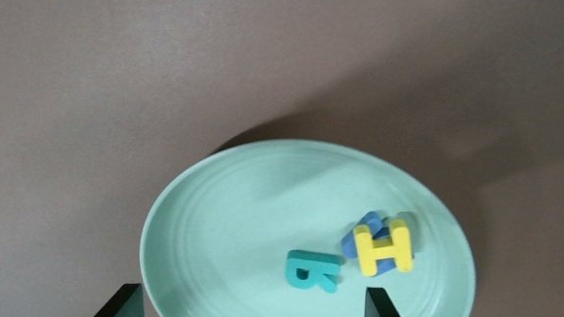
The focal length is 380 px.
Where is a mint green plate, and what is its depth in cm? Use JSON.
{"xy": [222, 227], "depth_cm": 24.2}
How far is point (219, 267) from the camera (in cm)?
25.9
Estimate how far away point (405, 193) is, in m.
0.205
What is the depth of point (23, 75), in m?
0.221
